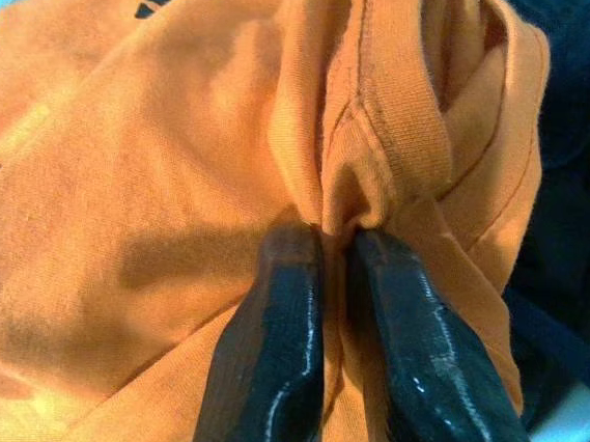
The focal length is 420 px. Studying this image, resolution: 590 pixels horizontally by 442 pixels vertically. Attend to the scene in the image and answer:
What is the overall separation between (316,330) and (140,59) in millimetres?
85

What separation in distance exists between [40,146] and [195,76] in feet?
0.138

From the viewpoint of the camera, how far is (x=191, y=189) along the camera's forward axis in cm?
10.0

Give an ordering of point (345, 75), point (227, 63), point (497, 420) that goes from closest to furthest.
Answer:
point (497, 420), point (345, 75), point (227, 63)

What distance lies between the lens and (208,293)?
10.2 cm

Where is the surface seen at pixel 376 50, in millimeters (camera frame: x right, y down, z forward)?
(17, -35, 87)

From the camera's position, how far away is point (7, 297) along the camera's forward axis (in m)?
0.099

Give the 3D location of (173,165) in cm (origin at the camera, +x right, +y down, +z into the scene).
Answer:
(-2.9, -1.3, 10.1)

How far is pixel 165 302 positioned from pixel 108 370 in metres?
0.022

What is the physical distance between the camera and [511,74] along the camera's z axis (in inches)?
4.17

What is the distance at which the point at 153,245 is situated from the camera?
0.099 metres

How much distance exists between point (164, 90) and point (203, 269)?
46 millimetres

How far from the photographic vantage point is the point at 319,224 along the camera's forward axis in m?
0.095

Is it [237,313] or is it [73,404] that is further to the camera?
[73,404]

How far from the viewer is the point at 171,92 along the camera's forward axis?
0.106m

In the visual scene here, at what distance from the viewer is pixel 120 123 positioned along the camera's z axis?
0.337ft

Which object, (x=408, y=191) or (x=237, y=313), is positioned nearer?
(x=237, y=313)

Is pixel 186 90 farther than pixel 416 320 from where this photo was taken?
Yes

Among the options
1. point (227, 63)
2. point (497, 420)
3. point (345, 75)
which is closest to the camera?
point (497, 420)

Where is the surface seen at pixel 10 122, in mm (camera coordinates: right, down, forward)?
(-77, -27, 115)

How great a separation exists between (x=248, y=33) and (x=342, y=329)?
8.1 cm

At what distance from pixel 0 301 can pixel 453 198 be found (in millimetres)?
110

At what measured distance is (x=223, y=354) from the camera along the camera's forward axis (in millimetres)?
64
